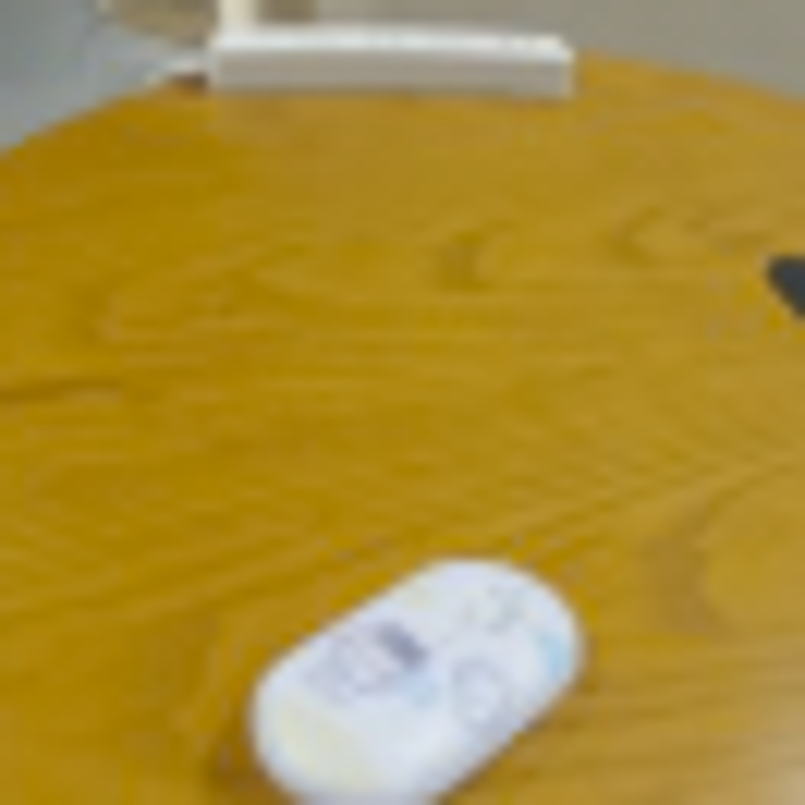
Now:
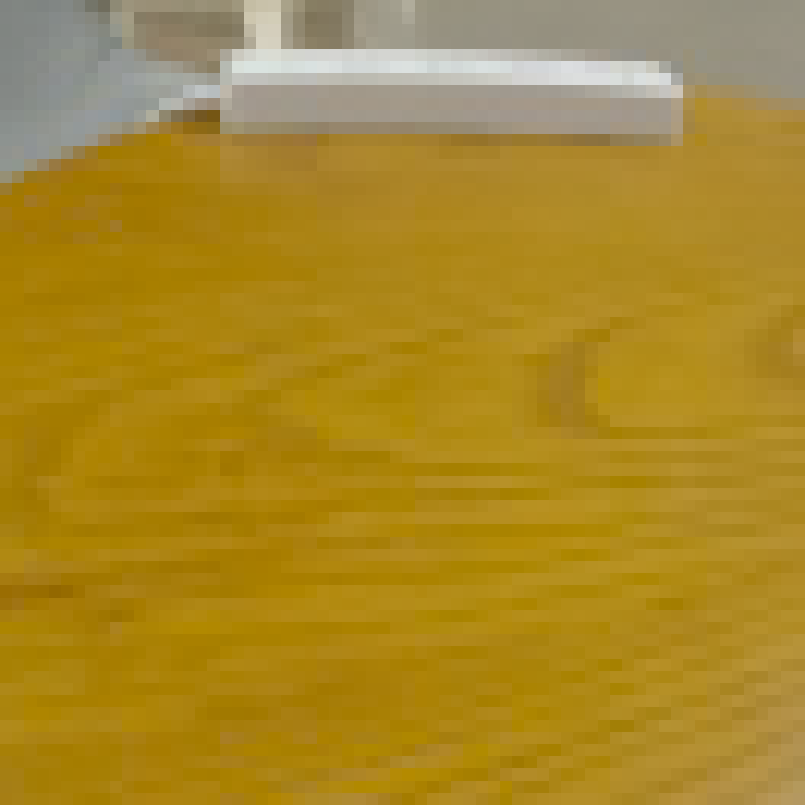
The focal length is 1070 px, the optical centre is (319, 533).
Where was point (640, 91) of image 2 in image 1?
[539, 57]
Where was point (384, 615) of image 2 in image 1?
[330, 395]
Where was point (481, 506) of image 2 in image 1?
[397, 335]
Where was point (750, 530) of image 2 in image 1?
[585, 352]
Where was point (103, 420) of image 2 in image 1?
[136, 288]
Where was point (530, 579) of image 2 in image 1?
[428, 376]
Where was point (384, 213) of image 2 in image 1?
[335, 153]
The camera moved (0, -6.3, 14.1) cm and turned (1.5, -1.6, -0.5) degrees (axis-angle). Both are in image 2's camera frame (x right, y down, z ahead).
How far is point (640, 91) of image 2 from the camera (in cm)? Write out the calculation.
Same point in image 1: (539, 57)
Lens distortion: too large to triangulate
Depth by eye: about 49.4 cm
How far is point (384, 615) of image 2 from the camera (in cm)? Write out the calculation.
Same point in image 1: (330, 395)
Lens distortion: small
Corrected for the turn = (330, 395) rotated by (-1.5, 1.6, 0.5) degrees = (361, 424)
Shift in y = 424 - 615 = -191 px
Pixels from centre = 424 - 533 = -109 px
Depth = (focal length * move down - pixels from centre * move ahead) / shift = (1070 * (-6.3) - (-109) * 14.1) / (-191) = (-6741 - (-1536.9)) / (-191) = -5204.1 / (-191) = 27.2 cm
